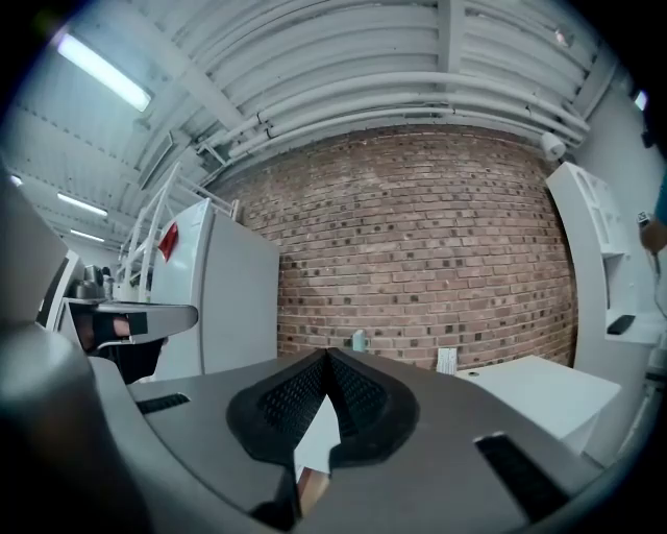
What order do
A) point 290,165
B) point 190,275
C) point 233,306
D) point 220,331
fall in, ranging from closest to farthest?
point 190,275 < point 220,331 < point 233,306 < point 290,165

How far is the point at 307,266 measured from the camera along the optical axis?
962 millimetres

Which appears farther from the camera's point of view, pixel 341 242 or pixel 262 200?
pixel 262 200

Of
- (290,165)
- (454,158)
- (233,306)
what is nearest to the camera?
(233,306)

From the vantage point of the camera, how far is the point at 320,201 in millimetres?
1016

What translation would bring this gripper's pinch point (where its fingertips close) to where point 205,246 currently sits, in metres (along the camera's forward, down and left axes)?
(0.371, -0.138, 0.447)

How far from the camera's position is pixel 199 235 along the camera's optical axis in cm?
44.6

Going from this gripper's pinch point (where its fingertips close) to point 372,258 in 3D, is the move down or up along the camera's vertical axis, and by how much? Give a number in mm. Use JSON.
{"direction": "up", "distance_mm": 120}

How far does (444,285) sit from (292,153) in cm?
153.0

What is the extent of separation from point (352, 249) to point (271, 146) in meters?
1.261

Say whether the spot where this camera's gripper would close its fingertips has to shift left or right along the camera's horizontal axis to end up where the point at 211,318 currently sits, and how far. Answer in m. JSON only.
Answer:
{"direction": "left", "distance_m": 0.436}

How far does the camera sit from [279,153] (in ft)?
4.066

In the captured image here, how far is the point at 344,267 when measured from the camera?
0.897m

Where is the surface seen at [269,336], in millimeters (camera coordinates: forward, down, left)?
(805, 367, 346)

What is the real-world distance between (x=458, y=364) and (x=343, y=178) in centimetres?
132.7

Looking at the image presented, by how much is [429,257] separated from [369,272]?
13.56 inches

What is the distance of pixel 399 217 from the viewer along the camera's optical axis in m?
0.854

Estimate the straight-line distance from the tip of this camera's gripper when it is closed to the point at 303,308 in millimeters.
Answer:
850

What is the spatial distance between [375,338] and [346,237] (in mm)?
593

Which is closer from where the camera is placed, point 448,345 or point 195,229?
point 195,229

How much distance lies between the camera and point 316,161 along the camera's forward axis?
3.602ft

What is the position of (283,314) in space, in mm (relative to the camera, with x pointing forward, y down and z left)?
(953, 279, 302)

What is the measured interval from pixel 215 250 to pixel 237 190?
3.799 feet

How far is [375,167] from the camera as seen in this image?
3.122 feet

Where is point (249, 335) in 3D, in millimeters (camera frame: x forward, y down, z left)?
(664, 306, 387)

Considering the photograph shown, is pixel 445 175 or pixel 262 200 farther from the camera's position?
pixel 262 200

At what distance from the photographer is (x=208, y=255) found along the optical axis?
1.615ft
